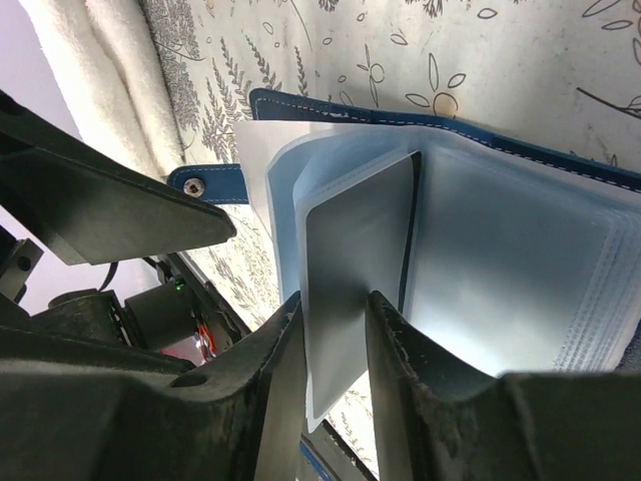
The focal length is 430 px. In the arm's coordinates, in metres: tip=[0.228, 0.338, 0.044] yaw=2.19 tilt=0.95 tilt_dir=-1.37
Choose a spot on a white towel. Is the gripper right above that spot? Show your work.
White towel: pixel (92, 32)
Where the gripper would land: (396, 270)
Offset right in the picture ≈ -0.273 m
Offset up in the picture ≈ 0.068 m
Picture right, in the arm's axes = (cos(yaw), sin(yaw)) = (cos(2.19), sin(2.19)) = (-0.580, 0.814)
Picture up, in the arm's axes = (-sin(yaw), cos(yaw)) = (-0.814, -0.580)
Move = offset right × picture right + offset up × picture up = -0.273 × (-0.580, 0.814) + 0.068 × (-0.814, -0.580) = (0.103, -0.262) m
Target = tip + move = (0.228, 0.338) + (0.103, -0.262) = (0.331, 0.076) m
Distance to move = √(0.103² + (-0.262)²) = 0.282 m
Lined up (within 0.02 m)? 0.282 ≥ 0.02, so no
